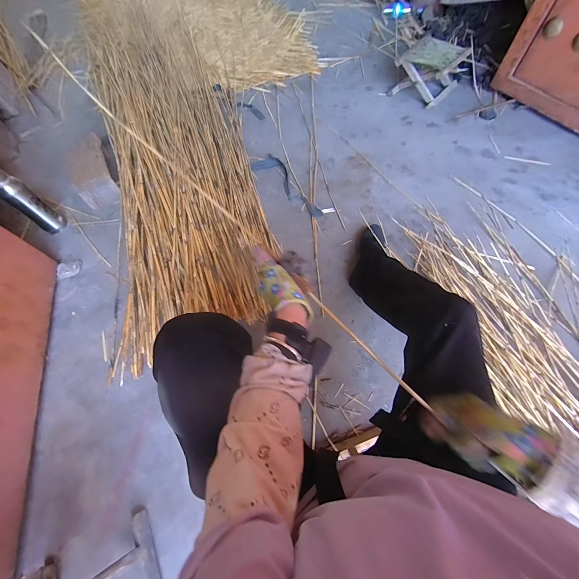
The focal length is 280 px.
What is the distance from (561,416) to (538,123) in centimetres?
123.9

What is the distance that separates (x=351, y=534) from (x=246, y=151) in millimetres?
1299

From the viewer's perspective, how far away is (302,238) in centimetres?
103.0

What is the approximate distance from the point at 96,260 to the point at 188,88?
38.35 inches

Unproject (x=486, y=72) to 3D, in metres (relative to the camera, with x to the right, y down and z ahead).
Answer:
(0.960, -1.054, 1.361)

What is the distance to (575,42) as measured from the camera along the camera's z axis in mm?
1045

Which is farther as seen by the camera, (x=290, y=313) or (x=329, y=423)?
(x=329, y=423)

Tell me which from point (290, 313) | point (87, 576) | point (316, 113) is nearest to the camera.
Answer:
point (290, 313)

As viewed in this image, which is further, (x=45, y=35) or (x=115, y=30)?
(x=45, y=35)

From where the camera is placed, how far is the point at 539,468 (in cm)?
30.7

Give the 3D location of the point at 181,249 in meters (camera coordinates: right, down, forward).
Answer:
(-0.354, -0.131, 0.918)

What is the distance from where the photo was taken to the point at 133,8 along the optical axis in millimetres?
1724

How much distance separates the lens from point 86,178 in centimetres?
111.2

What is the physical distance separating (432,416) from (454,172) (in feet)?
3.69

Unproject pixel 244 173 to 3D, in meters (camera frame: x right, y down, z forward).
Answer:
(-0.184, -0.471, 1.135)

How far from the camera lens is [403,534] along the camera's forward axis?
0.18 meters

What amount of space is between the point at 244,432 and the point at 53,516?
83.4cm

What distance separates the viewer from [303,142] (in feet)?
4.12

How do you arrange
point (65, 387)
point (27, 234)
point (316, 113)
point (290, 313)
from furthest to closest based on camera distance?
point (316, 113) > point (27, 234) > point (65, 387) > point (290, 313)

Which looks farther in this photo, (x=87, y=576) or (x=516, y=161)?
(x=516, y=161)

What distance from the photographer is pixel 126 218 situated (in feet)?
3.34

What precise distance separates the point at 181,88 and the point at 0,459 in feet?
5.18

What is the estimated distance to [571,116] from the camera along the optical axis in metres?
1.16
